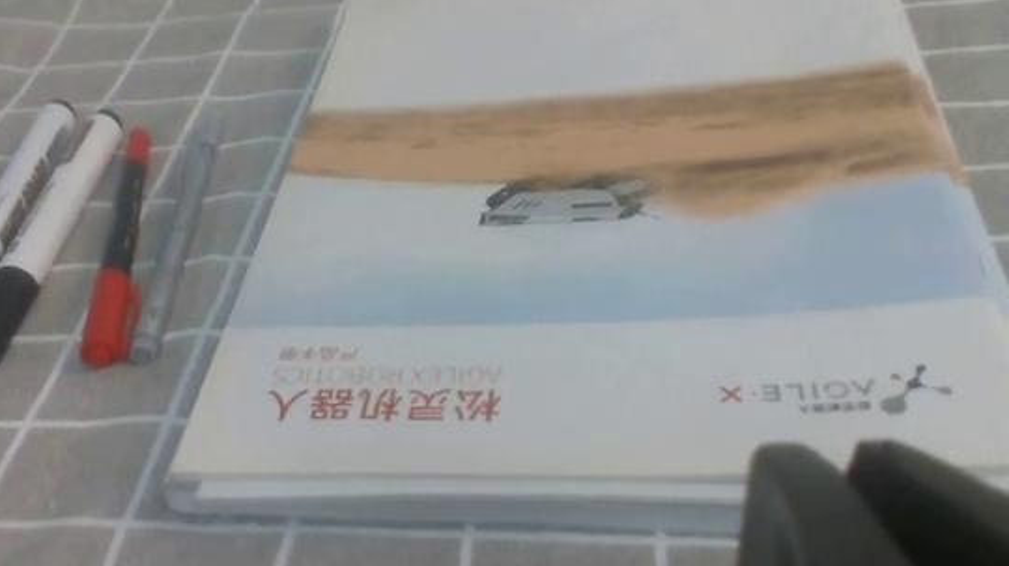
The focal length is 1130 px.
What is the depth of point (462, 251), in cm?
35.0
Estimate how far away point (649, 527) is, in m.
0.279
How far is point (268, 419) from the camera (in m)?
0.307
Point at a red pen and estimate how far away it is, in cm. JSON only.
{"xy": [114, 312], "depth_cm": 37.2}
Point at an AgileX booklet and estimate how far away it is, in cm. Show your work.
Pixel: (611, 230)
Endpoints: (240, 294), (976, 212)
Span in the image = √((976 − 240)² + (294 − 212)²) = 741 px
Real span ≈ 21.5 cm
Distance from the camera = focal length × real span ÷ span in the image = 1130 × 21.5 ÷ 741 = 32.8 cm
